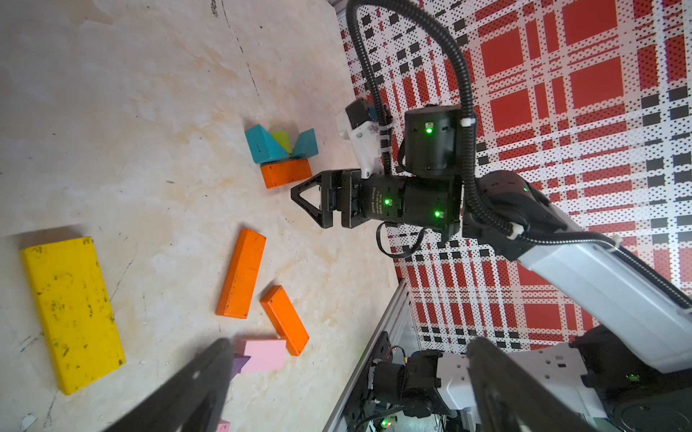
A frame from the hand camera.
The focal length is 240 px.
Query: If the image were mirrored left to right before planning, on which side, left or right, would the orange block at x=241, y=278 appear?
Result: right
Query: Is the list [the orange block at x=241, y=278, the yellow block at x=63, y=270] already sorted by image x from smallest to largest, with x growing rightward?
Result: no
